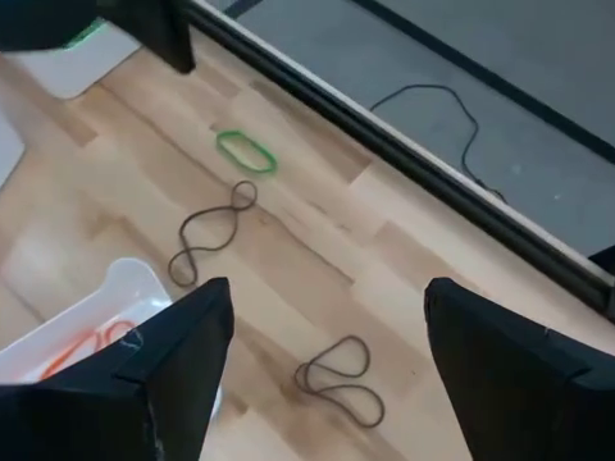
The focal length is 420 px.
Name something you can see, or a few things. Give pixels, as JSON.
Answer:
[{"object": "dark band", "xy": [311, 392]}]

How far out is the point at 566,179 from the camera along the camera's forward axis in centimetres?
145.0

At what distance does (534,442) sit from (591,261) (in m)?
0.41

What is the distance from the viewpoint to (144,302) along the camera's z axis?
0.37 m

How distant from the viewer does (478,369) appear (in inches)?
3.24

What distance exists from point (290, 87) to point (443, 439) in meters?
0.39

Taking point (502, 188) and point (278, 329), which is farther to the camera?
point (502, 188)

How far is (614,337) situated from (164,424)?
0.45m

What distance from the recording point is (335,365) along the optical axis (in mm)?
366

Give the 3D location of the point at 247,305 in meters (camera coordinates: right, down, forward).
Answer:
(-0.055, 0.069, 0.385)

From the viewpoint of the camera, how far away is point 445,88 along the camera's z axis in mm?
1590

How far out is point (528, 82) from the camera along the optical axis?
162.3 centimetres

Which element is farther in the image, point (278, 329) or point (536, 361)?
point (278, 329)

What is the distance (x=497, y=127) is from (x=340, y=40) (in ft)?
2.28

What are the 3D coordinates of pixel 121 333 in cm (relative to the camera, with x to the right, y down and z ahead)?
(-16.5, 9.1, 36.3)

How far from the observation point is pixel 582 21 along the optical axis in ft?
5.83

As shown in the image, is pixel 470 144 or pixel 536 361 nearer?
pixel 536 361

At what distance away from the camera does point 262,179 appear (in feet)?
1.44
